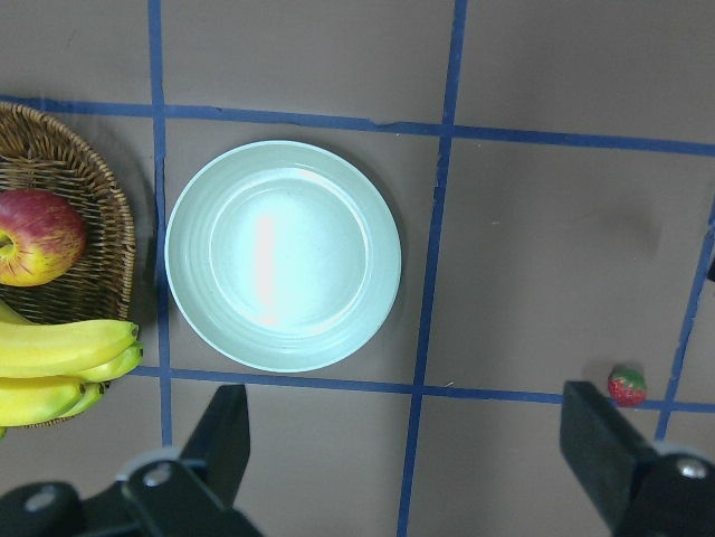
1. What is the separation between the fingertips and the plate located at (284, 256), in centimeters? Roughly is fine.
31 centimeters
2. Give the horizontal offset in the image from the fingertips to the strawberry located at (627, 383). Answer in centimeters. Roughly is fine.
Right 21 centimeters
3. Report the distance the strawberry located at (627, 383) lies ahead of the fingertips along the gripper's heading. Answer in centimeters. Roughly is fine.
29 centimeters
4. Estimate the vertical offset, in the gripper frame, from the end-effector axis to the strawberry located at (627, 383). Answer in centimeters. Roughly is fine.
Down 13 centimeters
